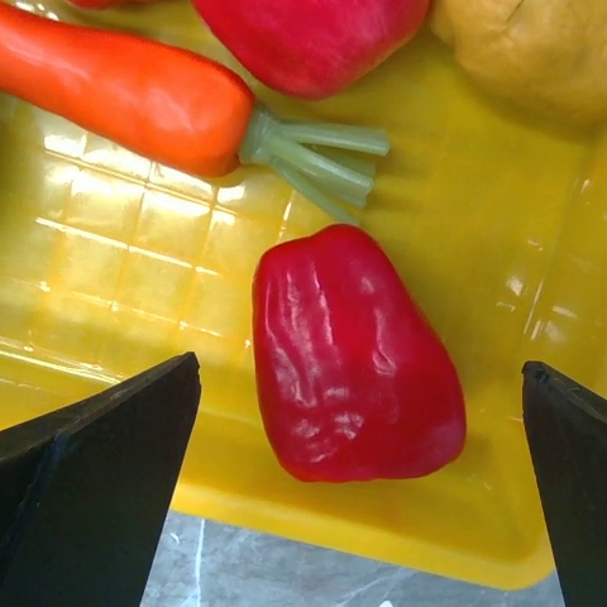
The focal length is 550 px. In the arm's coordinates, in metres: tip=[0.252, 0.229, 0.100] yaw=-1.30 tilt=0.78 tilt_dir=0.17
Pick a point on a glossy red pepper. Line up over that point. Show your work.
Glossy red pepper: pixel (358, 385)
Where the gripper would land: (352, 351)
Offset right in the picture ~ 0.002 m
Offset up in the picture ~ -0.011 m
Picture right, in the arm's axes = (cos(yaw), sin(yaw)) = (cos(-1.30), sin(-1.30)) = (0.267, -0.964)
Picture up, in the arm's axes = (-sin(yaw), cos(yaw)) = (0.964, 0.267)
Move = offset right * picture right + offset up * picture up = 0.002 * (0.267, -0.964) + (-0.011) * (0.964, 0.267) = (-0.010, -0.005) m
Target = tip + move = (0.252, 0.229) + (-0.010, -0.005) = (0.242, 0.224) m
Distance to move = sqrt((-0.010)**2 + (-0.005)**2) = 0.011 m
Lined up before moving (within 0.02 m)? 0.011 < 0.02, so yes
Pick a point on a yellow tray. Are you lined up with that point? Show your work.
Yellow tray: pixel (71, 275)
Where the gripper would land: (352, 351)
Offset right in the picture ~ -0.111 m
Offset up in the picture ~ 0.023 m
Picture right, in the arm's axes = (cos(yaw), sin(yaw)) = (cos(-1.30), sin(-1.30)) = (0.267, -0.964)
Picture up, in the arm's axes = (-sin(yaw), cos(yaw)) = (0.964, 0.267)
Move = offset right * picture right + offset up * picture up = -0.111 * (0.267, -0.964) + 0.023 * (0.964, 0.267) = (-0.007, 0.113) m
Target = tip + move = (0.252, 0.229) + (-0.007, 0.113) = (0.245, 0.342) m
Distance to move = sqrt((-0.007)**2 + 0.113**2) = 0.113 m
Lined up (within 0.02 m)? 0.113 >= 0.02, so no
